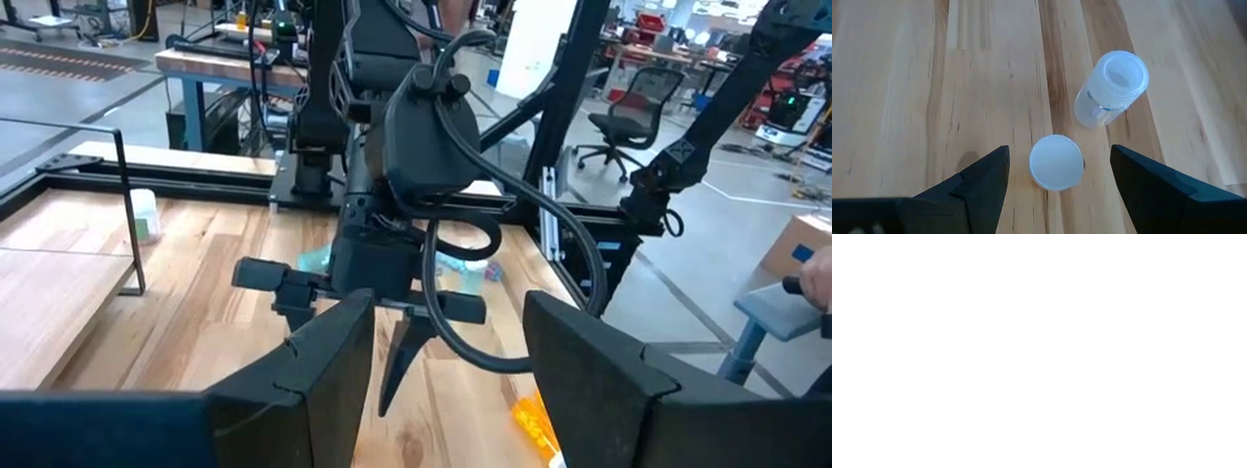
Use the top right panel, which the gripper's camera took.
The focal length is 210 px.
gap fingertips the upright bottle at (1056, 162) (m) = 0.011
